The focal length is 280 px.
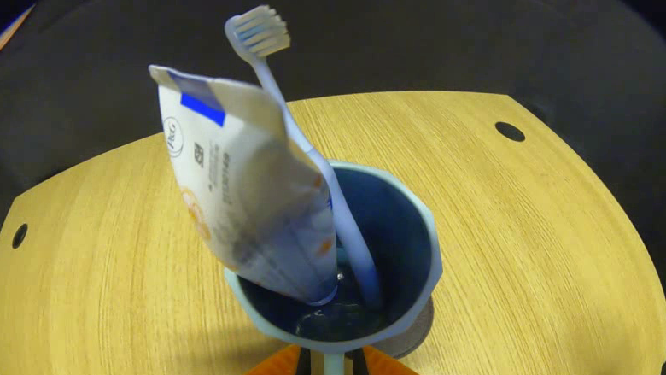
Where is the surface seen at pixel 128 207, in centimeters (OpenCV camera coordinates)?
(-25.1, 1.6, 26.8)

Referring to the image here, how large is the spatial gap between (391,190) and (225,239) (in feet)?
0.246

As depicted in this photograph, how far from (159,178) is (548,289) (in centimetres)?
47.9

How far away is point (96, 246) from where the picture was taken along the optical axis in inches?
8.92

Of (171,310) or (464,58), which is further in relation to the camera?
(464,58)

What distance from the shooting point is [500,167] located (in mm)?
326

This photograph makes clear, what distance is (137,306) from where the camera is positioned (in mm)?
183

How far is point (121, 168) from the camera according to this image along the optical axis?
1.050 feet

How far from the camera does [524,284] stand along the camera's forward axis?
0.677 feet

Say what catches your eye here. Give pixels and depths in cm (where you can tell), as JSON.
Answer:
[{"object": "toothpaste", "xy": [242, 185]}, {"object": "cup", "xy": [427, 258], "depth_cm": 10.0}, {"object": "light wooden desk", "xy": [119, 275], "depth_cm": 20.4}, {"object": "dark round coaster", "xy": [417, 333]}, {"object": "toothbrush", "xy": [350, 233], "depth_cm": 11.9}]

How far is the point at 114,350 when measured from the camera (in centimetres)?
14.6

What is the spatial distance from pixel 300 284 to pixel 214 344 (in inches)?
5.69

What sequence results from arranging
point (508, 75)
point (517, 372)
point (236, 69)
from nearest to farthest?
1. point (517, 372)
2. point (236, 69)
3. point (508, 75)

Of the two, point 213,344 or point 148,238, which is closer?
point 213,344

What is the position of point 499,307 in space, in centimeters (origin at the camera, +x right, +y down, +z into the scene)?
(15.3, 11.5, 19.0)

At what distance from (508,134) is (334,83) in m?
0.300

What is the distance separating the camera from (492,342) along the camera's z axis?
0.548ft

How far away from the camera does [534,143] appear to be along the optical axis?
384 mm
